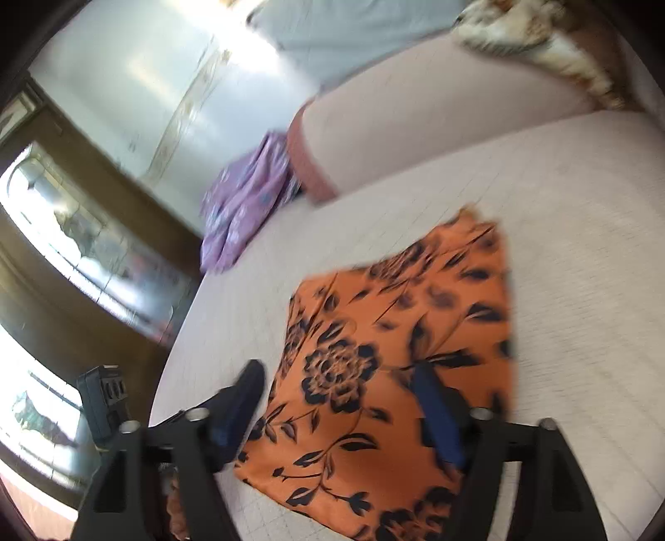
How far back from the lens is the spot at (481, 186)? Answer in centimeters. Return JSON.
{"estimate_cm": 28.6}
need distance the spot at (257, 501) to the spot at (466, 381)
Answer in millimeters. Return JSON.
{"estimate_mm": 253}
